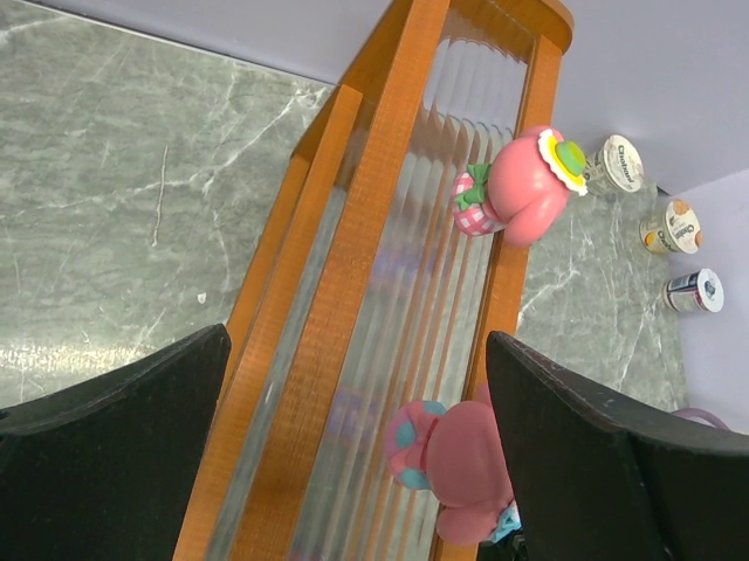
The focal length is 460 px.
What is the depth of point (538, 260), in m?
0.67
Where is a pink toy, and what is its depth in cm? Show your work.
Pixel: (516, 195)
Opposite edges: (460, 229), (583, 153)
Size in pixels = √((583 - 460)² + (229 - 153)²) = 145 px
Physical size ≈ 6.4 cm
Depth = focal length × physical size / size in pixels = 460 × 6.4 / 145 = 20.3 cm
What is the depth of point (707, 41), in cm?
51.2
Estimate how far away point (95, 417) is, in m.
0.08
